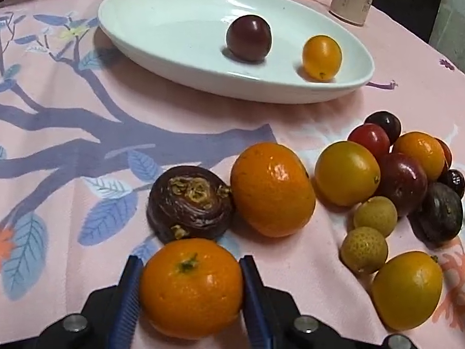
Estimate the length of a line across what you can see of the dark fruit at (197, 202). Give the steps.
Physical size: about 3.8 cm
Edges: (147, 205), (232, 200)
Size in pixels = sqrt((232 - 147)^2 + (205 - 200)^2) = 85 px
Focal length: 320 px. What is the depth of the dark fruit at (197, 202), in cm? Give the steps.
Depth = focal length * physical size / size in pixels = 320 * 3.8 / 85 = 14.3 cm
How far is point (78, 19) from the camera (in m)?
0.302
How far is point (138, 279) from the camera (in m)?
0.110
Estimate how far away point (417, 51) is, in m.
0.388
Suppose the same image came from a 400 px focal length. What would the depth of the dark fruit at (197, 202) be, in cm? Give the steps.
Depth = focal length * physical size / size in pixels = 400 * 3.8 / 85 = 17.9 cm
